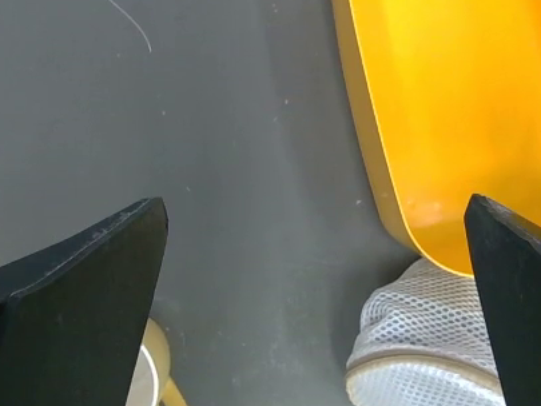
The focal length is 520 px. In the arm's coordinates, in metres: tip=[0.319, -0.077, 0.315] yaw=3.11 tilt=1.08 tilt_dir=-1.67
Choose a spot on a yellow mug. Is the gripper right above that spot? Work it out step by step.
Yellow mug: pixel (152, 389)
Spot straight below the gripper: (273, 238)
Error right in the image ≈ -0.077 m
Error up in the image ≈ -0.094 m
Image right, in the arm's axes = (cos(yaw), sin(yaw)) = (cos(3.11), sin(3.11)) = (-1.000, 0.032)
Image up, in the arm's axes = (-sin(yaw), cos(yaw)) = (-0.032, -1.000)
Move = error right × image right + error up × image up = -0.077 × (-1.000, 0.032) + (-0.094) × (-0.032, -1.000) = (0.080, 0.092) m
Target = tip + move = (0.319, -0.077) + (0.080, 0.092) = (0.399, 0.015) m
Distance to move = √(0.080² + 0.092²) = 0.122 m
Lined up (within 0.02 m)? 0.122 ≥ 0.02, so no
